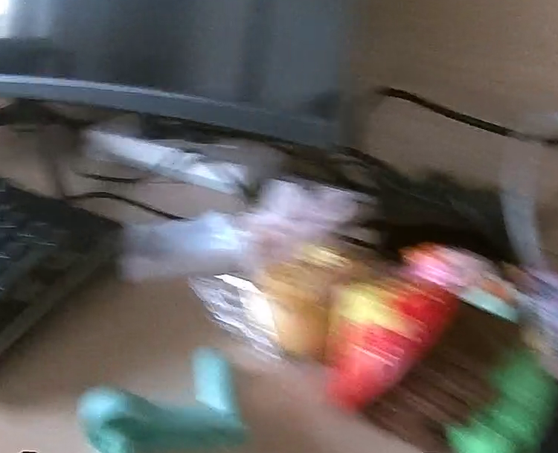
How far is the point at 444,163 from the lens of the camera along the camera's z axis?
0.417 meters

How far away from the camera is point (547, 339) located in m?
0.274

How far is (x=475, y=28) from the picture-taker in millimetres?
370

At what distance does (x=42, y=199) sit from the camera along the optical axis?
328 millimetres

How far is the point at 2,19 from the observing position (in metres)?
0.402

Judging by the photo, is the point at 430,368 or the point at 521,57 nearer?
the point at 430,368

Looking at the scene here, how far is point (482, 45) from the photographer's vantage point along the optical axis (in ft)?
1.220

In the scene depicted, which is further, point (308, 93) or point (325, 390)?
point (308, 93)

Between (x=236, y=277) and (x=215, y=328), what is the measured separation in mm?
49

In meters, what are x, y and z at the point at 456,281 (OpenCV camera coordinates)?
(0.100, 0.028, 0.304)

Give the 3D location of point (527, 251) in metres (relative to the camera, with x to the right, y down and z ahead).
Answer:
(0.156, 0.010, 0.328)

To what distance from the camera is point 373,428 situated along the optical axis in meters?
0.237

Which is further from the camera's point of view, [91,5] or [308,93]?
[91,5]

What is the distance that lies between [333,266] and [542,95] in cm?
21.4

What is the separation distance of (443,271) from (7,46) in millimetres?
370

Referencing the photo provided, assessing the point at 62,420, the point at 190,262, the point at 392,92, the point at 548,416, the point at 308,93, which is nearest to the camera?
the point at 548,416

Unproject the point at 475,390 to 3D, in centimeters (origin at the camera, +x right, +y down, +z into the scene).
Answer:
(8.3, 6.5, 21.7)

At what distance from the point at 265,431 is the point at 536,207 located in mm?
276

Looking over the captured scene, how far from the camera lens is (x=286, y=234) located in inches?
12.77

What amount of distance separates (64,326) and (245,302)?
10.1cm

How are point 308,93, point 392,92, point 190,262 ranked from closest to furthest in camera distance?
1. point 308,93
2. point 190,262
3. point 392,92

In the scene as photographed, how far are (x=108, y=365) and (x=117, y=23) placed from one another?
0.226 meters

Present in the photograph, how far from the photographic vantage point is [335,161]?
45.6 cm
